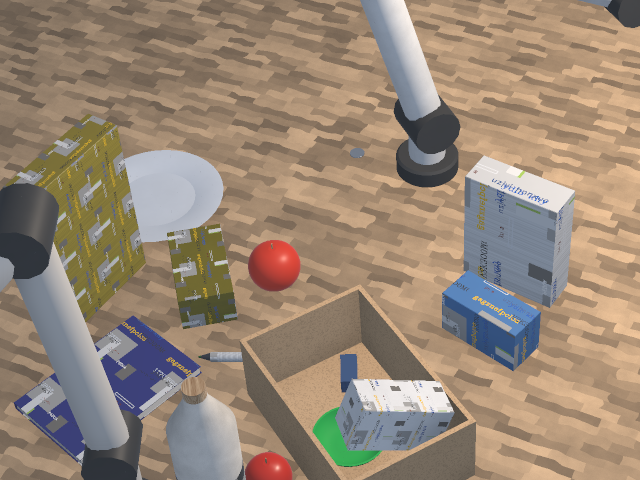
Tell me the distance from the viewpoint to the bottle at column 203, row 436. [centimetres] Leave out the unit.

171

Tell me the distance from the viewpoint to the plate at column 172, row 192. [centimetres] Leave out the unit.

240

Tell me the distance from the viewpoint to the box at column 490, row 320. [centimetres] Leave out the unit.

205

